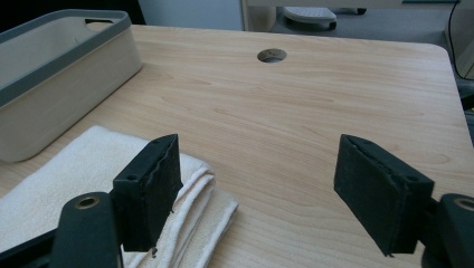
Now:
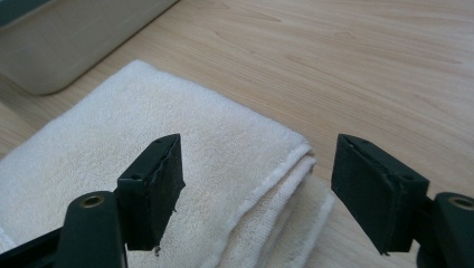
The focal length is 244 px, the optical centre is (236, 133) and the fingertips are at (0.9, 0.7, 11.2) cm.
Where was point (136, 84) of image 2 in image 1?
[93, 142]
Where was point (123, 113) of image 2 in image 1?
[82, 163]
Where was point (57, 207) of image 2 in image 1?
[32, 232]
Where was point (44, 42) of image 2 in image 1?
[21, 120]
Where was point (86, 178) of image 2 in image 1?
[54, 210]
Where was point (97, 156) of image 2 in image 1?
[63, 195]
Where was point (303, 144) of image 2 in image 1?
[203, 167]
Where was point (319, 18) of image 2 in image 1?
[239, 79]
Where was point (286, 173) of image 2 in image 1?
[191, 186]
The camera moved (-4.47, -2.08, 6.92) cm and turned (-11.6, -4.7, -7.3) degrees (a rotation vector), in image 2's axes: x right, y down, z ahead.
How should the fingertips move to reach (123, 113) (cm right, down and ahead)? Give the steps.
Same point in image 1: (82, 163)
Lens distortion: small
Corrected for the turn = (82, 163) rotated by (11.6, 4.7, 7.3) degrees = (109, 96)
Shift in y = 96 - 113 = -17 px
Pixels from centre = 96 - 133 = -37 px
Depth = (focal length * move down - pixels from centre * move ahead) / shift = (244 * (-2.08) - (-37) * 6.92) / (-17) = (-507.52 - (-256.04)) / (-17) = -251.48 / (-17) = 14.8 cm
Right of the camera = (x - centre x) * depth / focal length = (123 - 236) * 14.8 / 244 = -6.9 cm
Down from the camera = (y - centre y) * depth / focal length = (113 - 133) * 14.8 / 244 = -1.2 cm
Offset = (right, down, depth) - fingertips = (-6.9, -1.2, 14.8) - (0.9, 0.7, 11.2) = (-7.8, -1.9, 3.6) cm
Between the fingers? no
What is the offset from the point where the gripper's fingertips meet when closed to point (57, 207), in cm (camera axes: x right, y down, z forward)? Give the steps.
Same point in image 1: (32, 232)
Lens distortion: small
Corrected for the turn = (32, 232) rotated by (11.6, 4.7, 7.3) degrees = (66, 152)
Shift in y = 152 - 207 = -55 px
Pixels from centre = 152 - 133 = 19 px
Depth = (focal length * move down - pixels from centre * move ahead) / shift = (244 * (-2.08) - 19 * 6.92) / (-55) = (-507.52 - 131.48) / (-55) = -639 / (-55) = 11.6 cm
Right of the camera = (x - centre x) * depth / focal length = (57 - 236) * 11.6 / 244 = -8.5 cm
Down from the camera = (y - centre y) * depth / focal length = (207 - 133) * 11.6 / 244 = 3.5 cm
Offset = (right, down, depth) - fingertips = (-8.5, 3.5, 11.6) - (0.9, 0.7, 11.2) = (-9.4, 2.8, 0.4) cm
Between the fingers? no
